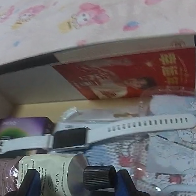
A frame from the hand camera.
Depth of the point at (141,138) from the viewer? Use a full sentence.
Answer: The point at (141,138) sits 18.4 cm from the camera.
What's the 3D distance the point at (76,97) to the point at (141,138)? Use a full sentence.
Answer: The real-world distance between the point at (76,97) and the point at (141,138) is approximately 12.0 cm.
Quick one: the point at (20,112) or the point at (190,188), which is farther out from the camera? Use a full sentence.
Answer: Between the point at (190,188) and the point at (20,112), the more distant from the lens is the point at (20,112).
